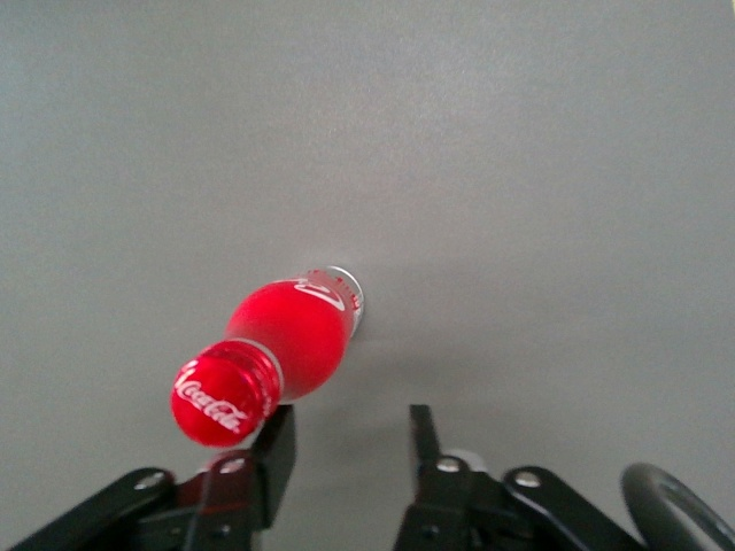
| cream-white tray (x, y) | not in frame |
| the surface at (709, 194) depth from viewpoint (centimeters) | 28.5 |
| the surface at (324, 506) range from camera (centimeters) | 31.6 |
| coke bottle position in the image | (293, 346) |
